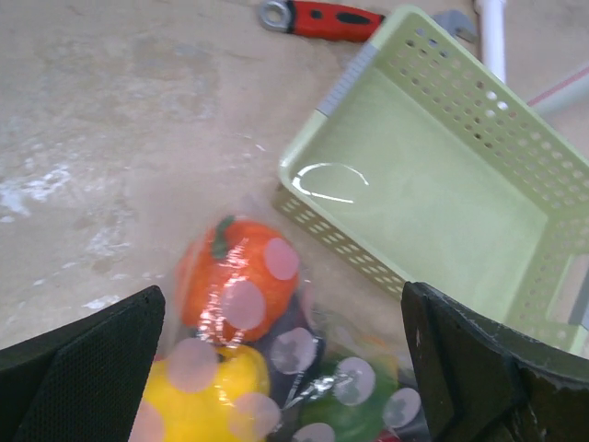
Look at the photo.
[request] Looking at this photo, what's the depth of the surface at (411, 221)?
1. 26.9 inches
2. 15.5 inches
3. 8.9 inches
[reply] 2
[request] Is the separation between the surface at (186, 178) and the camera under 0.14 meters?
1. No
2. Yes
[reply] 1
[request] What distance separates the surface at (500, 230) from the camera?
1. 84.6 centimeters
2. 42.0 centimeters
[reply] 2
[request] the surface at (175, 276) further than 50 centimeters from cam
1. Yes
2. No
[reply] 2
